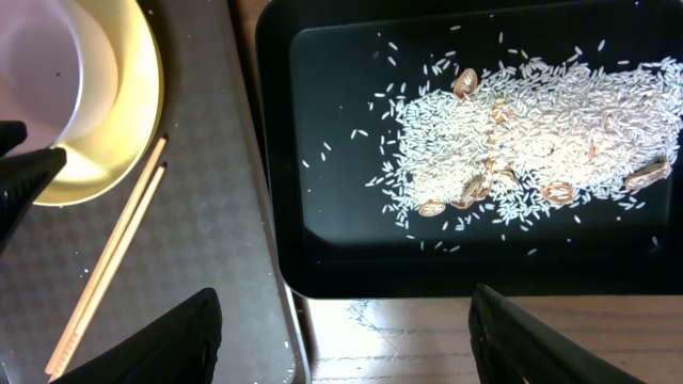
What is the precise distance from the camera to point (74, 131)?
247 mm

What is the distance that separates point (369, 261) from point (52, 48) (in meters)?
0.280

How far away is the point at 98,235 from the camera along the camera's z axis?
0.277m

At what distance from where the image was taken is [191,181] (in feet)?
0.855

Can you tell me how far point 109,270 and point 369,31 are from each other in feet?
0.904

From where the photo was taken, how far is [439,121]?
232mm

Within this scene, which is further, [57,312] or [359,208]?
[57,312]

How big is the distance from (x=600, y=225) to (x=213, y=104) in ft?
0.926

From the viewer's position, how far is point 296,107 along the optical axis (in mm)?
242

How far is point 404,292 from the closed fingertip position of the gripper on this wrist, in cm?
13.9

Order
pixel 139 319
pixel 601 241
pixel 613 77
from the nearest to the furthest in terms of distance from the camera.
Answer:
pixel 613 77, pixel 601 241, pixel 139 319

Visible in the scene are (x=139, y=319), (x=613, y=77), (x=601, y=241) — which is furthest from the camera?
(x=139, y=319)

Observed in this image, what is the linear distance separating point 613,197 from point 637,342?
0.112m

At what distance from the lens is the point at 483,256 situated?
0.247 meters

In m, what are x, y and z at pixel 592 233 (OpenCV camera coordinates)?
(0.175, 0.029, 0.236)

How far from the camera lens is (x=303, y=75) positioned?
23.7 cm

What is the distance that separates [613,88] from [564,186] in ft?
0.222

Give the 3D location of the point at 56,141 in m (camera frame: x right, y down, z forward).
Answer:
(-0.204, -0.035, 0.247)

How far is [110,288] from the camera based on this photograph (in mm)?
285

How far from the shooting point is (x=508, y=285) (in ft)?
0.730

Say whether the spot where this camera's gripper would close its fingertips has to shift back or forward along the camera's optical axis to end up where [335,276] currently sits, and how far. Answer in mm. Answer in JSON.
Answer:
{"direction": "forward", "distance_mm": 156}

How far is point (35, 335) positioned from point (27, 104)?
7.87 inches

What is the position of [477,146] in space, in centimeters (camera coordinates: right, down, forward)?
(9.4, -2.9, 23.2)

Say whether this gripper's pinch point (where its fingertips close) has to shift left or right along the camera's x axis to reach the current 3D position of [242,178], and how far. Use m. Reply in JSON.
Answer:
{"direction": "left", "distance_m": 0.070}

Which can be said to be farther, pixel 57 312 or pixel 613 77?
pixel 57 312

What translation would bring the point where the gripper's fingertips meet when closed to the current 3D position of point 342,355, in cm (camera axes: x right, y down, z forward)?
(0.3, 9.8, 18.2)
